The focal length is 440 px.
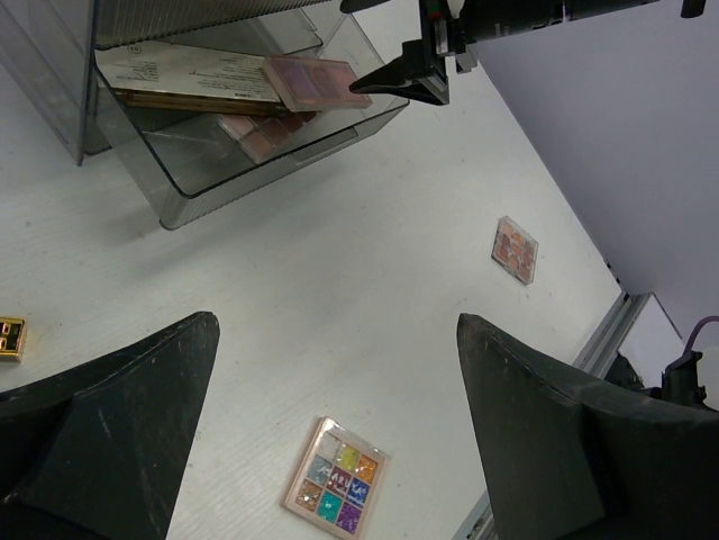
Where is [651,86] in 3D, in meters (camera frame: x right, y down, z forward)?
(0.436, -0.273, 0.633)

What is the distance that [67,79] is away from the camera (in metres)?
0.26

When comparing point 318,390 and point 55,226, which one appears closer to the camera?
point 55,226

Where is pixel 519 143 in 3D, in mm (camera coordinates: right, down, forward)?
(263, -203, 684)

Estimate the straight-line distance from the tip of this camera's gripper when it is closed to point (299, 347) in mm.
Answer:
225

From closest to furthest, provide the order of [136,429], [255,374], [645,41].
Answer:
[136,429] < [255,374] < [645,41]

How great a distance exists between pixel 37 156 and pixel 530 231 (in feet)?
1.85

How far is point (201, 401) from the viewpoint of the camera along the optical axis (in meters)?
0.14

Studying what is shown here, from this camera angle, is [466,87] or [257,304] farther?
[466,87]

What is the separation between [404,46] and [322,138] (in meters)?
0.09

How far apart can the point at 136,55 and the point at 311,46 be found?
179 millimetres

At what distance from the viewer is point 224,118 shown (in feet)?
1.06

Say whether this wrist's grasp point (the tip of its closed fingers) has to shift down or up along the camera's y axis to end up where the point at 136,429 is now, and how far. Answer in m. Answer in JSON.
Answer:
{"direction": "down", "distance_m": 0.018}

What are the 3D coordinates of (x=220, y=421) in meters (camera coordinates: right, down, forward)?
(-0.093, 0.105, 0.314)

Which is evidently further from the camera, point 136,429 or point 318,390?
point 318,390

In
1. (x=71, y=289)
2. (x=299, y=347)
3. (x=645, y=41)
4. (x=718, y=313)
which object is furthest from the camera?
(x=718, y=313)

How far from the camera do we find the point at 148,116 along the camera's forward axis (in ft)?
1.12

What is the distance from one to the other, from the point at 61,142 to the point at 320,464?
1.011 ft

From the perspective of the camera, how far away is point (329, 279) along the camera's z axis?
0.41m

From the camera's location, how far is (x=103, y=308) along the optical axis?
0.978 ft

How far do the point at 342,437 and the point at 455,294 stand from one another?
0.21 m

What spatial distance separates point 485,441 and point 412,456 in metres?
0.29

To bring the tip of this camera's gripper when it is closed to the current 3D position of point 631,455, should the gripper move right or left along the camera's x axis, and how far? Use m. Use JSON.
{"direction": "right", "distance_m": 0.042}

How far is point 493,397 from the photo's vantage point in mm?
113

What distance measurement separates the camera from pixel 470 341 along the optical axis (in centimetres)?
13.5

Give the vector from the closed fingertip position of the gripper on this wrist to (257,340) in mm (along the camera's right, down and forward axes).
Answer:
(-68, 35, 200)

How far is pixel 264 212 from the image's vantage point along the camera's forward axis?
0.39 m
